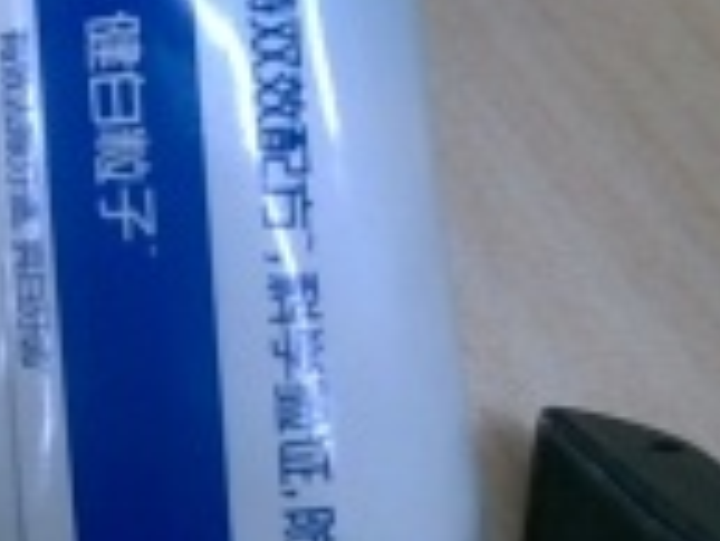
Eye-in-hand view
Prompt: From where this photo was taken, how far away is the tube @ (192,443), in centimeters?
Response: Depth: 8.5 centimeters.

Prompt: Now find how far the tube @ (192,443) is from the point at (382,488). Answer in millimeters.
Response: 14 millimeters

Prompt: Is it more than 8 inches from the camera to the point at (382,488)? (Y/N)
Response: N

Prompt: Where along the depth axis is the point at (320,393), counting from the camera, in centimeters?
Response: About 8.7 centimeters from the camera.

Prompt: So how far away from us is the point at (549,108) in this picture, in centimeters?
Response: I'd estimate 12.1 centimeters.

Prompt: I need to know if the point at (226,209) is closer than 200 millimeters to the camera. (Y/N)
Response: Y

